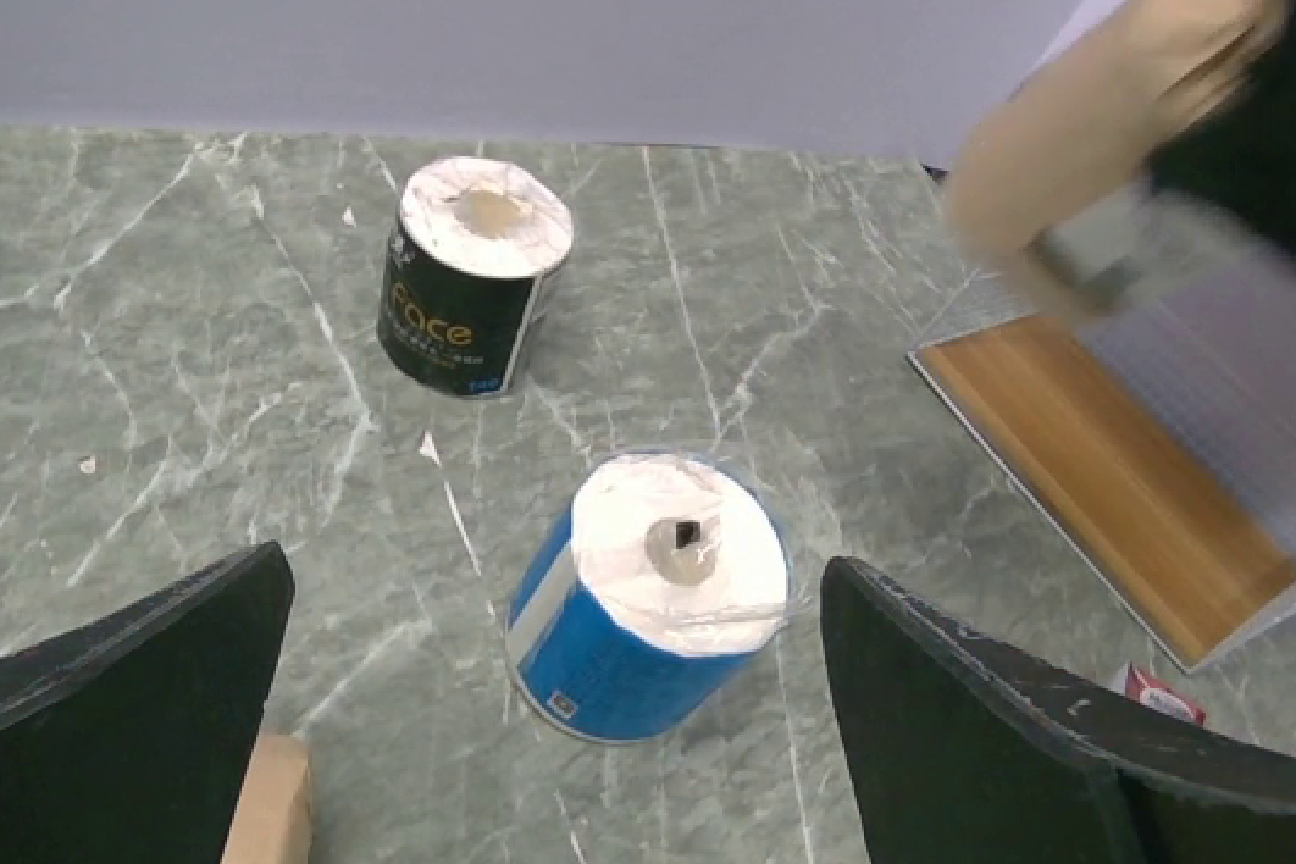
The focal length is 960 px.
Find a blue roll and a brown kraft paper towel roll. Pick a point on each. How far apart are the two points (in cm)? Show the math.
Blue roll: at (652, 594), depth ≈ 41.2 cm
Brown kraft paper towel roll: at (1167, 57), depth ≈ 31.6 cm
Offset in the image plane ≈ 25.4 cm
Depth offset = 41.2 − 31.6 = 9.6 cm
Total distance = √(offset in the image plane² + depth offset²) = √(25.4² + 9.6²) = 27.2 cm
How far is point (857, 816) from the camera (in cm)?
49.8
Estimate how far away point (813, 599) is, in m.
0.576
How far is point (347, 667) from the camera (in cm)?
45.9
